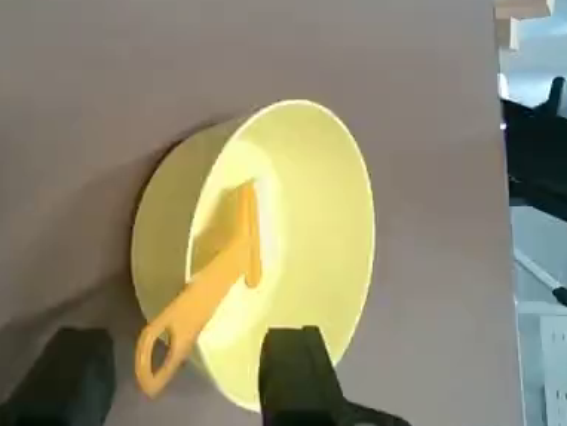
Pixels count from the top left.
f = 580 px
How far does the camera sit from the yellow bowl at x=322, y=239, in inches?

10.9 inches

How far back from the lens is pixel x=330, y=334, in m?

0.263 metres

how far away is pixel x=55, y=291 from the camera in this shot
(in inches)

7.5 inches

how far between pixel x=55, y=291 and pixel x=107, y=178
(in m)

0.043 metres

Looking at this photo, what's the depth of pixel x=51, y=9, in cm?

17.9 centimetres

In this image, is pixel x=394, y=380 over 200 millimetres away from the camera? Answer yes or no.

yes

